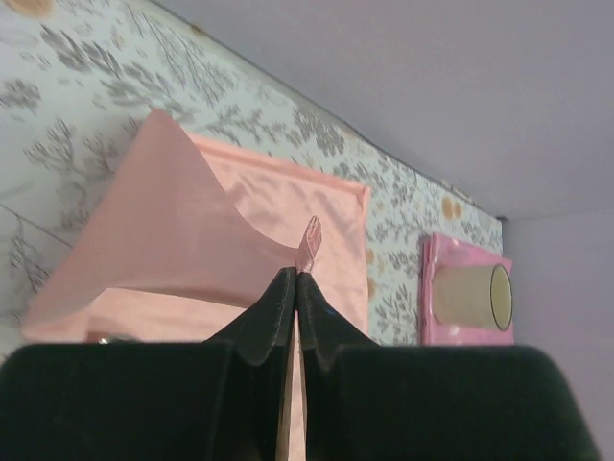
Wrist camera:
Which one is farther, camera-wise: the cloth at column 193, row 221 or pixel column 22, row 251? The cloth at column 193, row 221
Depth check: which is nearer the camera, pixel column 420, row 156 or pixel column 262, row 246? Pixel column 262, row 246
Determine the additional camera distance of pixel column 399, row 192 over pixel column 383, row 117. Around 69 mm
